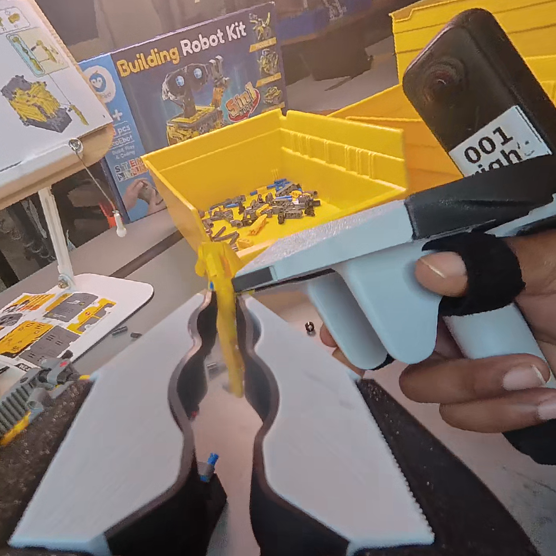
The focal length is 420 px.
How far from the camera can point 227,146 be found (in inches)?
25.19

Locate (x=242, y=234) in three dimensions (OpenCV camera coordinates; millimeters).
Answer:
(-49, -51, 555)

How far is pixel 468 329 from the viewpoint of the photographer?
7.79 inches

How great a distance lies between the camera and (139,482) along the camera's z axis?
6.6cm

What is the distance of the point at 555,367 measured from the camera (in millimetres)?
199

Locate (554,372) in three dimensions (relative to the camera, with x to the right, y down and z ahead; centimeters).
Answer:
(12.2, 4.4, 20.0)

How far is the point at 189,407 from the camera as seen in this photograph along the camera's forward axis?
10.2cm

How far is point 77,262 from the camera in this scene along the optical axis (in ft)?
1.96

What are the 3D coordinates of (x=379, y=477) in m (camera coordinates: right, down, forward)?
(0.017, 0.035, 0.072)

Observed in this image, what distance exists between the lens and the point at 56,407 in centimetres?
8.0

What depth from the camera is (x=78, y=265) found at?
1.938ft

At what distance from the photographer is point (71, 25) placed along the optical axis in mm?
633
